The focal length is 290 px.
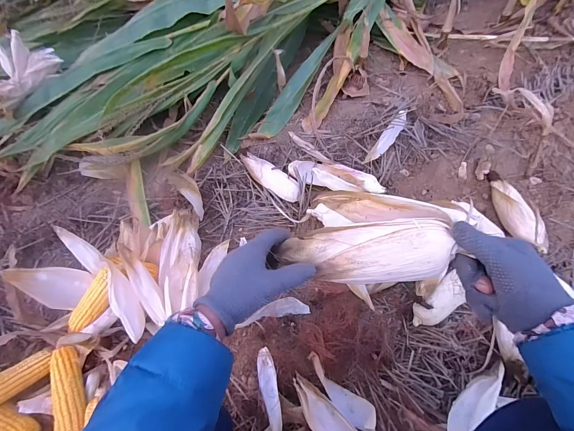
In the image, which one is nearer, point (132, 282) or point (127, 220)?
point (132, 282)

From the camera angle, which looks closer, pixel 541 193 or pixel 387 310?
pixel 387 310

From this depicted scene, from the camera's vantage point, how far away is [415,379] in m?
0.592

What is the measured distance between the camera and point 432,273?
1.017 feet

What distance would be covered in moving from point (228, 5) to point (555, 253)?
3.394 feet

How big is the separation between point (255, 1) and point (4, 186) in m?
0.963

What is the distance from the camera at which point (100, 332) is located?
67.7 centimetres

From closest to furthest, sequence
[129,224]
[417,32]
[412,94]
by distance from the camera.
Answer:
[129,224], [412,94], [417,32]

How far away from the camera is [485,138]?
0.888 metres

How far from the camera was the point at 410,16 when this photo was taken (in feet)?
3.658

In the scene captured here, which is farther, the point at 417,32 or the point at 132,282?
the point at 417,32

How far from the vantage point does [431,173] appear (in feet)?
2.854

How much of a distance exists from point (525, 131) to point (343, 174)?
598 millimetres

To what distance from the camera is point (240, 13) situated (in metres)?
0.915

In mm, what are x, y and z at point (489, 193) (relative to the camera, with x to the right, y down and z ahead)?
(578, -63, 829)

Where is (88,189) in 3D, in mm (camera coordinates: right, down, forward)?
(-608, -80, 889)

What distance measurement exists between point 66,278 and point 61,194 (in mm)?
324

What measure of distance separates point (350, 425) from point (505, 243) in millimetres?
474

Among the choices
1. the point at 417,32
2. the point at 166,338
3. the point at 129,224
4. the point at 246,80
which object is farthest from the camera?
the point at 417,32

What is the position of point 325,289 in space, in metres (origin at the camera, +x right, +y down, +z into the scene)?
(0.093, 0.178, 0.701)

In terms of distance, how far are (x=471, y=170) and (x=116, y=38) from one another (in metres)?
1.160

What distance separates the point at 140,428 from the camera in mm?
212

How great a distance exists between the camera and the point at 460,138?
0.905 m
